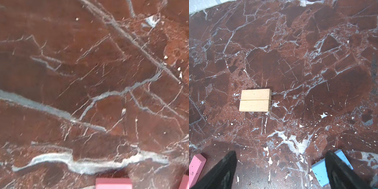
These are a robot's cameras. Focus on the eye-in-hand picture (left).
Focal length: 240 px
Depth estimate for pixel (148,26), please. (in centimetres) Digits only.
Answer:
20.8
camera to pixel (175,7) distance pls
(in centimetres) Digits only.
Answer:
20.7
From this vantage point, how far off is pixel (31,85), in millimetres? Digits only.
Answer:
210
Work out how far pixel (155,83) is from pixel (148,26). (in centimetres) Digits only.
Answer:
4.9
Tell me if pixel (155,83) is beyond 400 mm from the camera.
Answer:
no
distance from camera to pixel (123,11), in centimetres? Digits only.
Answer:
20.9
